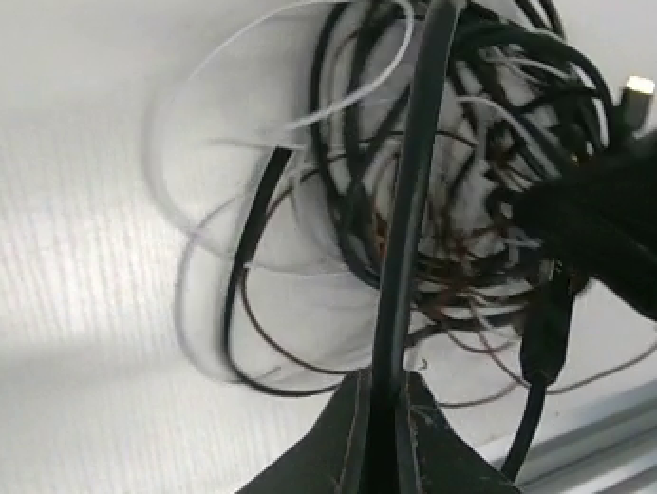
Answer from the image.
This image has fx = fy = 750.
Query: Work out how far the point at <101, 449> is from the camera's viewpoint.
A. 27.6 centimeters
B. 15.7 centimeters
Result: A
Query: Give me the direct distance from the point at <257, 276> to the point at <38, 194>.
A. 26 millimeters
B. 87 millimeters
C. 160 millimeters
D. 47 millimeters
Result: B
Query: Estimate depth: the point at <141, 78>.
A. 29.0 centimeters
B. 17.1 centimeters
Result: A
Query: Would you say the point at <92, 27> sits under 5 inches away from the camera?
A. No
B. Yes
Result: A
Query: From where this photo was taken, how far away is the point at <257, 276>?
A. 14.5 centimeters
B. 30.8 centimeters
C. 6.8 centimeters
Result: B
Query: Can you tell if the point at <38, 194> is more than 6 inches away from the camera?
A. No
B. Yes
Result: B
